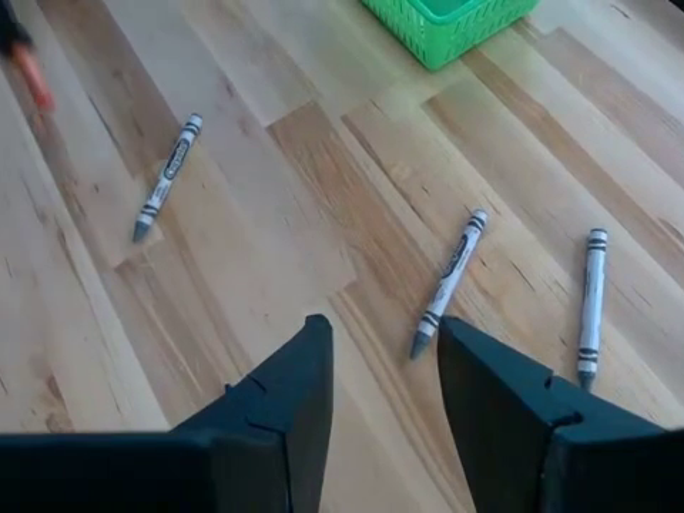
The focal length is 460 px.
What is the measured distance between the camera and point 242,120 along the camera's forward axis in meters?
0.303

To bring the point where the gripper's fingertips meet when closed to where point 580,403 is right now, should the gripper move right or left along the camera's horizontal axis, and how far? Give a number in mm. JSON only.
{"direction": "right", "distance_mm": 22}

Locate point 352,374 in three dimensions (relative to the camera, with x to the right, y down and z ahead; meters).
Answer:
(0.006, 0.062, 0.243)

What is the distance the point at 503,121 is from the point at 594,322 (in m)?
0.132

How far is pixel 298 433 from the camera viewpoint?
65 millimetres

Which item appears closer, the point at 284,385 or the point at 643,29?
the point at 284,385

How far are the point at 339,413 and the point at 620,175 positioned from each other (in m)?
0.210

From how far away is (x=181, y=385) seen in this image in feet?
0.816

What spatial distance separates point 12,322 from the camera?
0.269 metres

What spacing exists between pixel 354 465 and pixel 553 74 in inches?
10.41

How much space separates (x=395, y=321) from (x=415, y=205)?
0.229 feet

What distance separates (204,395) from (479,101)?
24.0 centimetres

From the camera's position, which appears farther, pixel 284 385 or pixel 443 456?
pixel 443 456

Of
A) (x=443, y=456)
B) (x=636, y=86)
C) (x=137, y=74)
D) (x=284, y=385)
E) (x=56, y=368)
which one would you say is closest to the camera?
(x=284, y=385)

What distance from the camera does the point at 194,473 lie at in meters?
0.035

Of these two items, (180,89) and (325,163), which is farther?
(180,89)

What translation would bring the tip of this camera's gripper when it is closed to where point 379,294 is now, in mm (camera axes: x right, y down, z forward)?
(9, 2, 147)

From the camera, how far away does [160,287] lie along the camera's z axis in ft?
0.881

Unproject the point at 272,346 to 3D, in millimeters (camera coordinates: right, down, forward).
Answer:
(-37, 49, 251)

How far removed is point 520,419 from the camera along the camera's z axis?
66 millimetres

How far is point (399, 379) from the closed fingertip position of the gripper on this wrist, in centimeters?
14.0

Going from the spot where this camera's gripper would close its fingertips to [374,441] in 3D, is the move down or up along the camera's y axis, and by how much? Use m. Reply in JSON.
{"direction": "down", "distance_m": 0.074}

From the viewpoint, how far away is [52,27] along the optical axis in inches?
13.61

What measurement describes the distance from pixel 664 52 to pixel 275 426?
0.354 meters

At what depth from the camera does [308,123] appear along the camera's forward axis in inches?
11.72

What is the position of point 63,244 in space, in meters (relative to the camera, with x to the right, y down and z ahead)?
(-0.170, -0.007, 0.283)

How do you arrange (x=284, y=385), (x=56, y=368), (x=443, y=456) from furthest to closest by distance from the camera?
(x=56, y=368) → (x=443, y=456) → (x=284, y=385)
